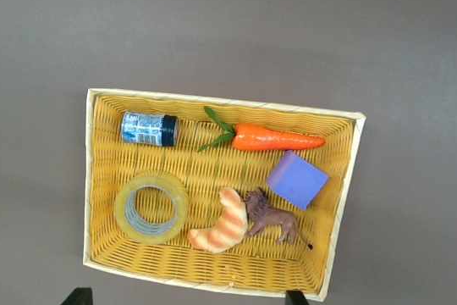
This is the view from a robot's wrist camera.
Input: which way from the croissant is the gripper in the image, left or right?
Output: left
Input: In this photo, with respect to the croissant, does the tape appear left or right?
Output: left
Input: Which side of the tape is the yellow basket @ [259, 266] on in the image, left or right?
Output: right
